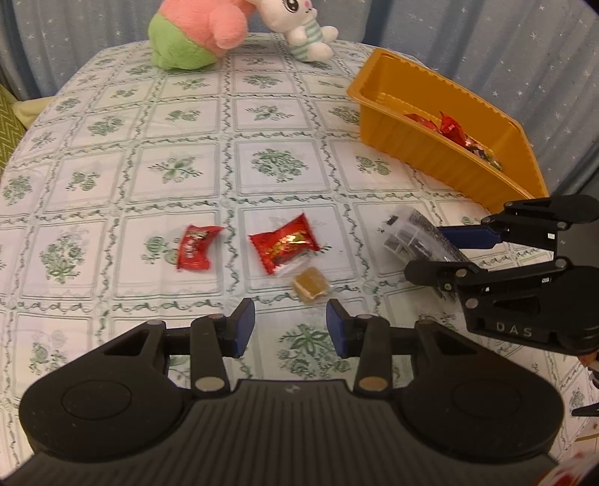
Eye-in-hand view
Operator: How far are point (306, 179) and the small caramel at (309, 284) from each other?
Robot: 10.9cm
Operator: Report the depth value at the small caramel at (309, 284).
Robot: 18.7cm
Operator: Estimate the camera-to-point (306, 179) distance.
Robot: 25.4cm
